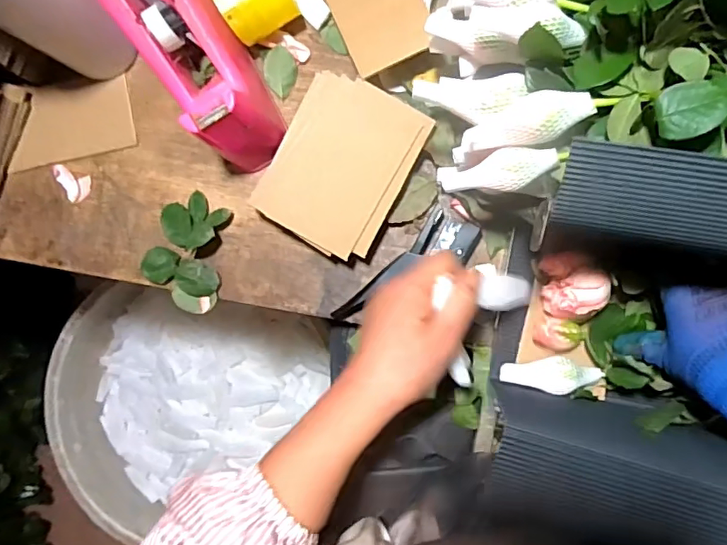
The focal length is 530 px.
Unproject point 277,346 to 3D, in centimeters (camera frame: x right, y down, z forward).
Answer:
(-15.4, 13.4, 99.7)

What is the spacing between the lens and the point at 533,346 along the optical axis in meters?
0.46

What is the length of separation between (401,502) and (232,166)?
1.126 feet

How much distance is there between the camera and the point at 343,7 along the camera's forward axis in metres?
0.48

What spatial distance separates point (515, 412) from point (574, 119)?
24.1 cm

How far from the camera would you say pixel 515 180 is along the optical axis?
35.7 cm

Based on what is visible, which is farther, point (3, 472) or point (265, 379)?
point (3, 472)

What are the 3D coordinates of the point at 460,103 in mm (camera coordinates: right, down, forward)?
(68, -119, 359)

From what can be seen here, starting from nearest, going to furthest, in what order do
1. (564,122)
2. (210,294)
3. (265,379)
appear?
(564,122), (210,294), (265,379)

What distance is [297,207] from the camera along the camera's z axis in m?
0.48

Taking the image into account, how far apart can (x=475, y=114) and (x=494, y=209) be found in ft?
0.45

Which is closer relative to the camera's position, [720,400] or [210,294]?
[720,400]

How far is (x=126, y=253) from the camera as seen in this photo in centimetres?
54.3

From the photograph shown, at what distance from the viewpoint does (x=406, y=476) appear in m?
0.47

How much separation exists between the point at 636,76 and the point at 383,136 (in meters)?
0.21

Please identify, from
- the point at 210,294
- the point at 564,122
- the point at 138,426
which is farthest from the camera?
the point at 138,426

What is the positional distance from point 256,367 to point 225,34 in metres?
0.67

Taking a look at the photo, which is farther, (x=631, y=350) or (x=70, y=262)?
(x=70, y=262)

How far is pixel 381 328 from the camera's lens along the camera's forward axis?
370 mm

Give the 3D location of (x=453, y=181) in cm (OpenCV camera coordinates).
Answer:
(6.7, -6.7, 37.8)

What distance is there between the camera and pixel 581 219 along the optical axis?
11.18 inches

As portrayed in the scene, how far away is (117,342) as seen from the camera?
1.10 meters

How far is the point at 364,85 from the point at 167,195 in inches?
9.07
